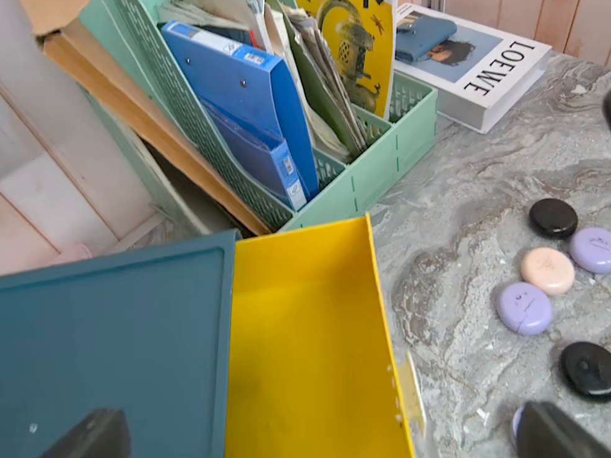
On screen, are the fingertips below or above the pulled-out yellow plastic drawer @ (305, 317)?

below

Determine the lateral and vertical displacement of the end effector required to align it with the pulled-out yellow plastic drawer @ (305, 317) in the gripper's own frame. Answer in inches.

left 0.4 and down 4.5

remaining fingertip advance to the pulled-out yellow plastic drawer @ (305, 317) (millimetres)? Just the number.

150

